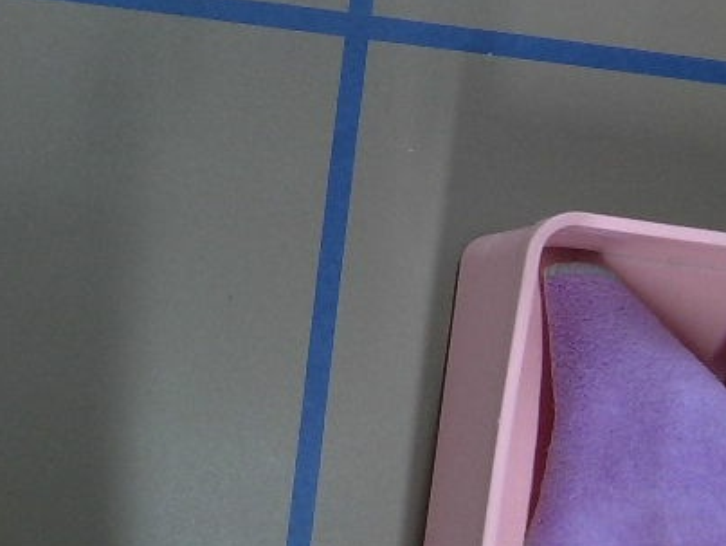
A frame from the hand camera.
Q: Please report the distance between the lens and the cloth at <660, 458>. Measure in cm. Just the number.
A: 31.6
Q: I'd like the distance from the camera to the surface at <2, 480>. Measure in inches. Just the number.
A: 13.1
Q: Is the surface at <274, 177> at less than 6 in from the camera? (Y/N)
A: N
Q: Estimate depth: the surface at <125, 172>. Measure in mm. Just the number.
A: 330
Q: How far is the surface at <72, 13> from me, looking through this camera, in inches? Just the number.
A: 12.7
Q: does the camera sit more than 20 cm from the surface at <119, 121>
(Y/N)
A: Y
